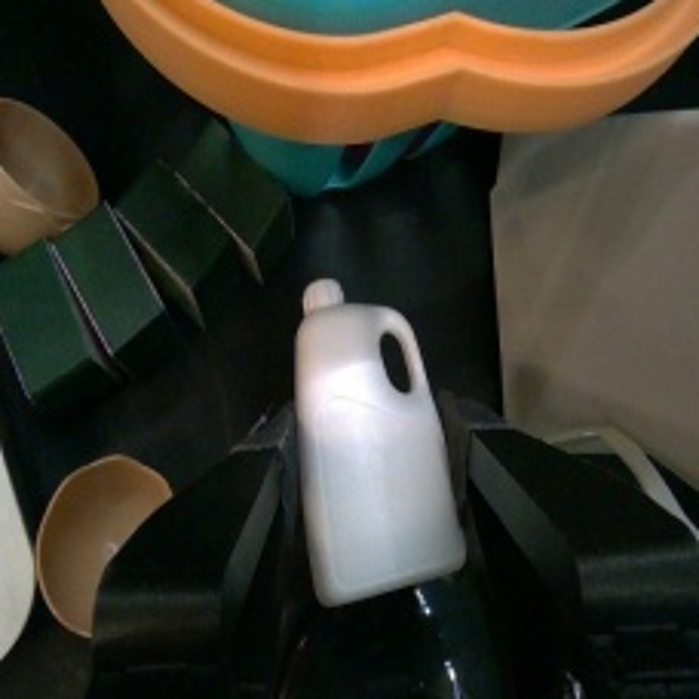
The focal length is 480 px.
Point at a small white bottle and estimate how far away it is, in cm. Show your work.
Location: (381, 513)
Edge pixels: (301, 448), (437, 420)
Size in the image = sqrt((437 - 301)^2 + (448 - 420)^2) = 139 px
True size: about 3.6 cm
Distance = focal length * true size / size in the image = 480 * 3.6 / 139 = 12.4 cm
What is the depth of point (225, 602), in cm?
7.1
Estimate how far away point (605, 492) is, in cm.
8.6
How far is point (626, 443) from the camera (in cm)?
14.3
